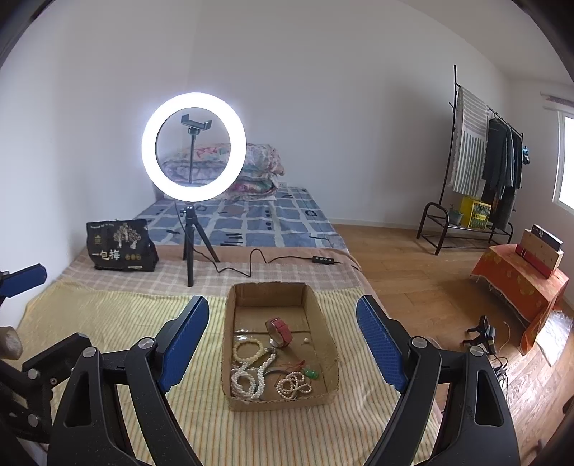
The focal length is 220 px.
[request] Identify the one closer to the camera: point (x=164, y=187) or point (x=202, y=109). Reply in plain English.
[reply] Looking at point (x=164, y=187) and point (x=202, y=109), what sits nearer the lens is point (x=202, y=109).
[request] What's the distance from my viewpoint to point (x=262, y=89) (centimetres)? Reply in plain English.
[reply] The distance from the camera to point (x=262, y=89) is 140.7 cm.
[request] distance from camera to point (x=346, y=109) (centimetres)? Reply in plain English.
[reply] Seen from the camera, point (x=346, y=109) lies at a depth of 149.4 cm.
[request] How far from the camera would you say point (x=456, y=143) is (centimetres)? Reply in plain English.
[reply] Point (x=456, y=143) lies at roughly 124.5 cm from the camera.
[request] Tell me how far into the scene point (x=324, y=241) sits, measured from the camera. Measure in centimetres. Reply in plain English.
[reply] Point (x=324, y=241) lies at roughly 85.7 cm from the camera.
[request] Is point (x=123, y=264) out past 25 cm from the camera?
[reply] Yes.
